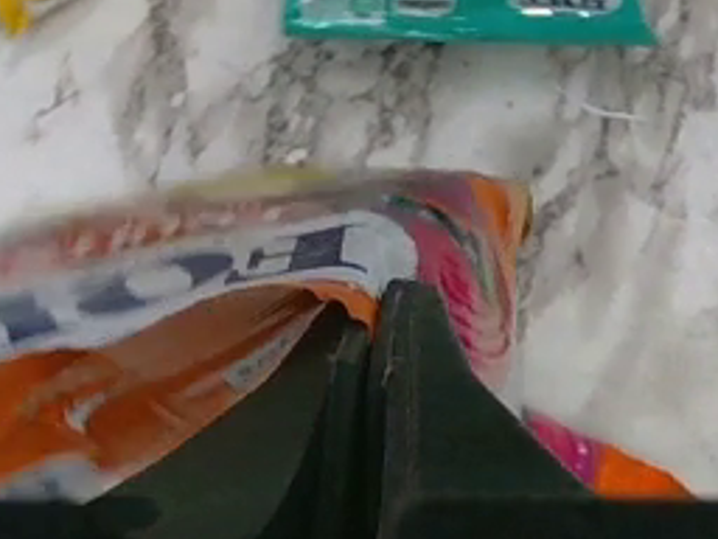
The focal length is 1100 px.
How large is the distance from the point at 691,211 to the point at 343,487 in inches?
14.01

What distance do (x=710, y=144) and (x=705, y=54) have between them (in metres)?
0.035

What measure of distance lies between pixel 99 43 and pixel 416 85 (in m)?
0.117

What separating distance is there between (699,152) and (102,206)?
0.736ft

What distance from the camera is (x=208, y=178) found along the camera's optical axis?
0.403 m

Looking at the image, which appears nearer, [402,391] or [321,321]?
[402,391]

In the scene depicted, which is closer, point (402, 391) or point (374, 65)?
point (402, 391)

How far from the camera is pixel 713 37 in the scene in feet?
1.365

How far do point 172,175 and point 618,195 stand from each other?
166 millimetres

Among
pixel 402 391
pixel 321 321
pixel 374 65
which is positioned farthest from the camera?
pixel 374 65

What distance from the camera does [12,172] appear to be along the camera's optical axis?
15.77 inches

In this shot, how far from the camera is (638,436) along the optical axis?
41.0 centimetres

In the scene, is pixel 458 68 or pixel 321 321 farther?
pixel 458 68

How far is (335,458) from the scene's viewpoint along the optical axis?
3.60 inches

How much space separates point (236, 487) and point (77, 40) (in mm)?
349

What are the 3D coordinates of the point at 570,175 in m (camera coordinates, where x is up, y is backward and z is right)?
(0.036, -0.411, 0.080)

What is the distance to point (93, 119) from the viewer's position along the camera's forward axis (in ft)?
1.321

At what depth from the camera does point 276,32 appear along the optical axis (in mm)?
407

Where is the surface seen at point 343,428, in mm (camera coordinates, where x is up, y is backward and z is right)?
(-14, -98, -1)

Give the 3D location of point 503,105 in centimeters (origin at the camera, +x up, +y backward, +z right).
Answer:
(6.2, -41.1, 5.5)

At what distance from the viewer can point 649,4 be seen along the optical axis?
1.361ft

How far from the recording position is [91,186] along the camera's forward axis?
1.318 feet

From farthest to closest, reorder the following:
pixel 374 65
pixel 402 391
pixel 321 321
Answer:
pixel 374 65
pixel 321 321
pixel 402 391
